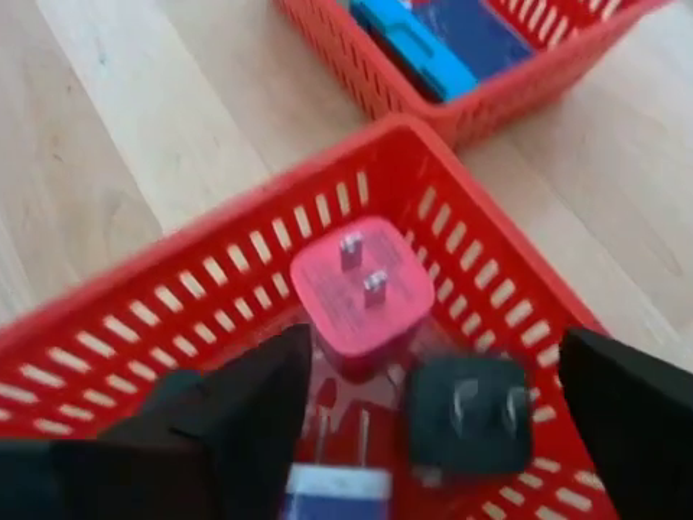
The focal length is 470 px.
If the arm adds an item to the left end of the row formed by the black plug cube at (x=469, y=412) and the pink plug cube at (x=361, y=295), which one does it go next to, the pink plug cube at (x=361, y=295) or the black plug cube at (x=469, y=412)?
the pink plug cube
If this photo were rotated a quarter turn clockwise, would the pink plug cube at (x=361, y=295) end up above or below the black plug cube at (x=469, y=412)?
above
